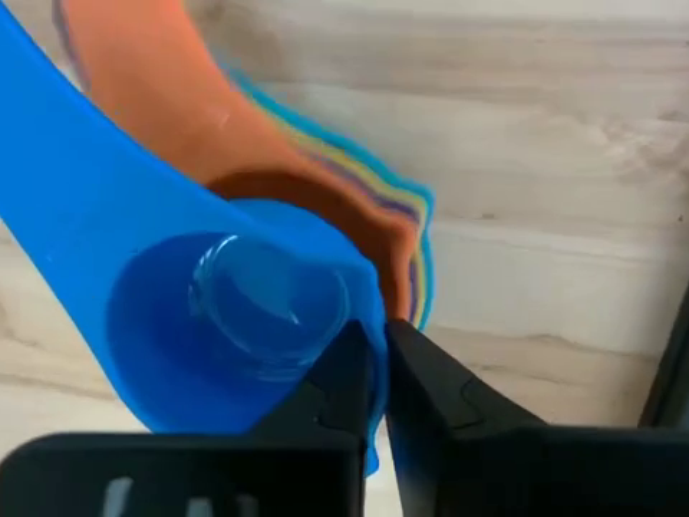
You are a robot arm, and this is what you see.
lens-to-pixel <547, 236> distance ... 0.177 m
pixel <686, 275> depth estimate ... 0.176 m
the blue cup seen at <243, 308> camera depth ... 0.125 m
